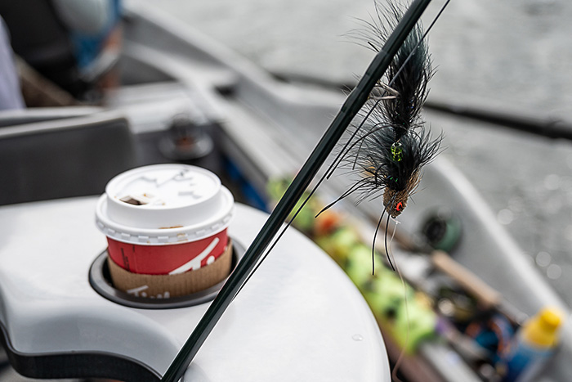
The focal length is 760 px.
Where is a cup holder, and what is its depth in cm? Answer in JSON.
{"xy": [151, 303], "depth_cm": 51.6}
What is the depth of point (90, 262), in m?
0.558
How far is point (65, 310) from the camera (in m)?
0.520
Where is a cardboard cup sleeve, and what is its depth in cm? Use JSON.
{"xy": [172, 280], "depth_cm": 51.7}
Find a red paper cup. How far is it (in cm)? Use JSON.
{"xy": [164, 218], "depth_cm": 49.9}
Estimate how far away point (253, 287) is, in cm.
54.0
